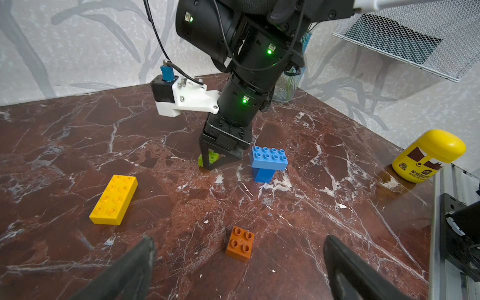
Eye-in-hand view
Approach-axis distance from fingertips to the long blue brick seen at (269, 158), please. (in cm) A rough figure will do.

19 cm.

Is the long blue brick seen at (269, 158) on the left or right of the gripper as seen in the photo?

Right.

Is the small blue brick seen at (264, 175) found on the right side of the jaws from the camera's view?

Yes.

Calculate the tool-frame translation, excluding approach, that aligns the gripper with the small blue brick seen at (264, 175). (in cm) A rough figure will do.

5 cm to the right / 10 cm down.

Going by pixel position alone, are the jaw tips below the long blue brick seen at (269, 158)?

Yes.

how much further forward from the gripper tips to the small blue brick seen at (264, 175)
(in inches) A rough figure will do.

8 in.

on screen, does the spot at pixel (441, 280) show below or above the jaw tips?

Below.

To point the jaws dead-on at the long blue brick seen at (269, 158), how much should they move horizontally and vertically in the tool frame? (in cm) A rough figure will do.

5 cm to the right / 6 cm down.

